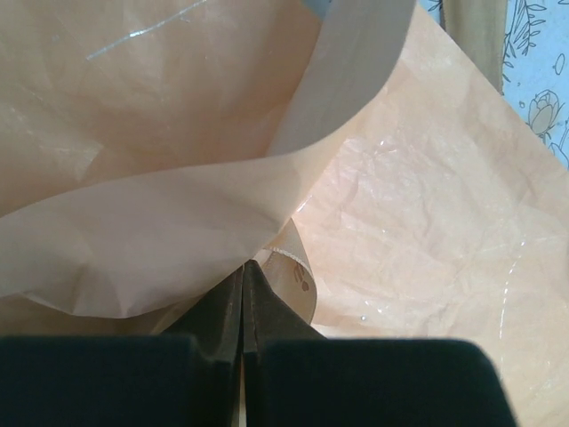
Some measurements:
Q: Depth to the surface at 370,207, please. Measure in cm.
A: It's about 16.2 centimetres away.
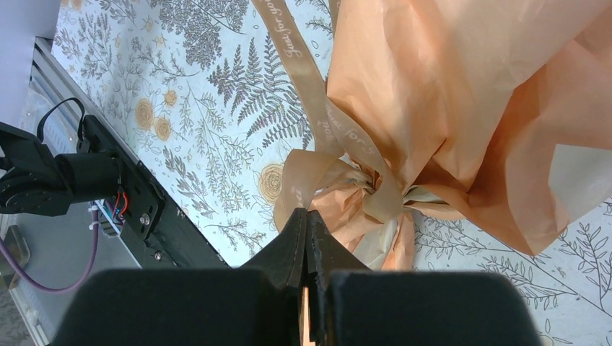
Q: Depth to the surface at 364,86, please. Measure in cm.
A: It's about 16.1 centimetres away.
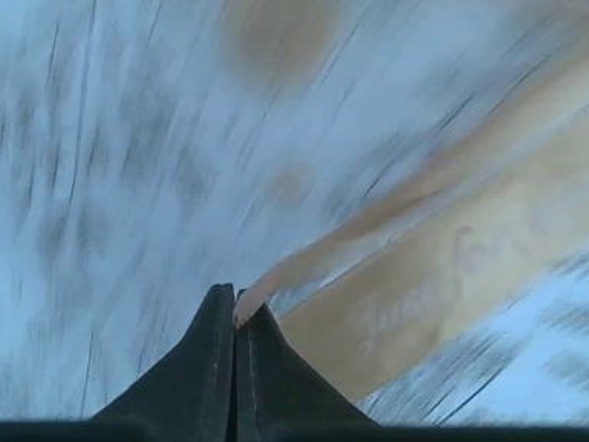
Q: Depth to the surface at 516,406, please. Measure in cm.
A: It's about 22.4 centimetres away.
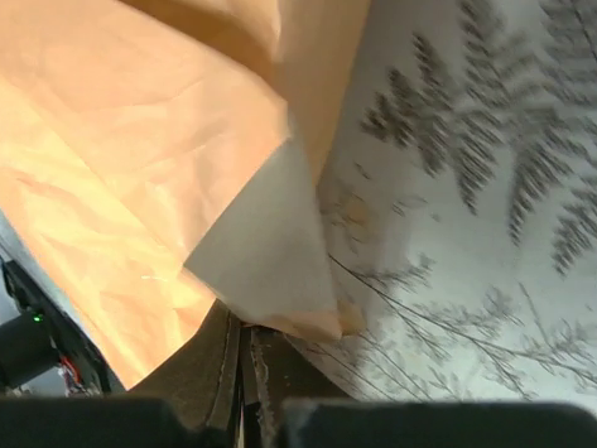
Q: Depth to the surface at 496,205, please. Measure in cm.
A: It's about 14.2 centimetres away.
